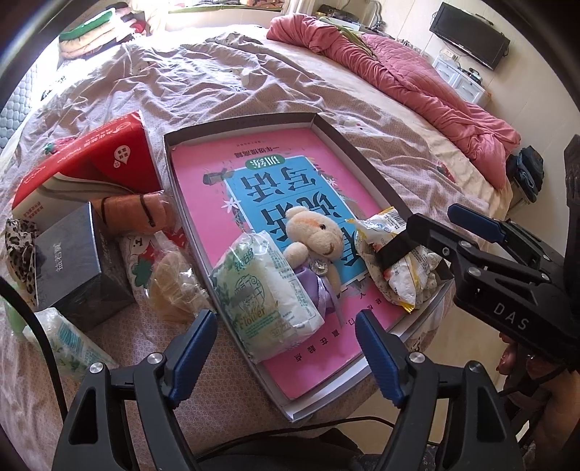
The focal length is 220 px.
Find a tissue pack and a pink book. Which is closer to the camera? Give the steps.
Tissue pack: pixel (264, 290), depth: about 13.5 cm
Pink book: pixel (290, 174), depth: about 25.0 cm
Compare the depths: 13.5 < 25.0
Closer: tissue pack
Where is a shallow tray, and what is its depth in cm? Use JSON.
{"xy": [239, 125], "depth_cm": 25.0}
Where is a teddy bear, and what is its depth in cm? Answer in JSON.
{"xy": [315, 242], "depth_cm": 17.0}
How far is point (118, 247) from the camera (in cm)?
17.6
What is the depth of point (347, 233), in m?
0.228
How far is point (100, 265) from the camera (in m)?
0.112
